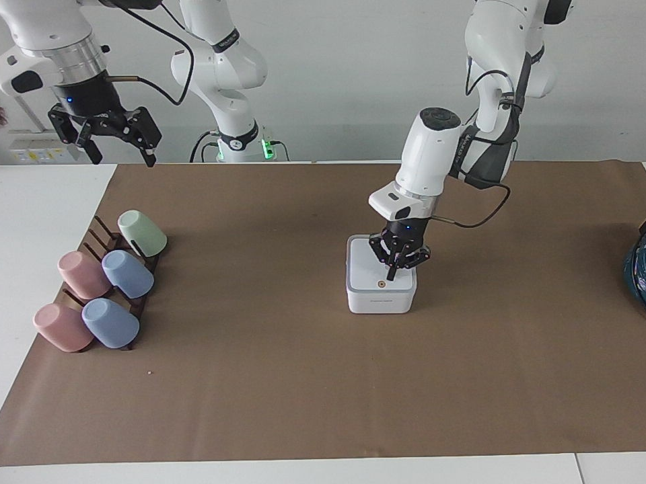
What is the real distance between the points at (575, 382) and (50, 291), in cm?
120.3
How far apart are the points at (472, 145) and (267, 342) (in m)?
0.594
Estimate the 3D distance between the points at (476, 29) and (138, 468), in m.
1.016
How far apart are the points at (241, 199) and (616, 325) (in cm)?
99.5
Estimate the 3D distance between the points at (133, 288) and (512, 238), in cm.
92.3
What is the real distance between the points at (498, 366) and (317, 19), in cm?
133.1
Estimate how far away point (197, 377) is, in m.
0.862
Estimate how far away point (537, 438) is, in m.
0.803
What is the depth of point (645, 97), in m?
1.854
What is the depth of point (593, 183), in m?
1.209
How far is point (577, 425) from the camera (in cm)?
82.1
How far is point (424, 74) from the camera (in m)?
1.712
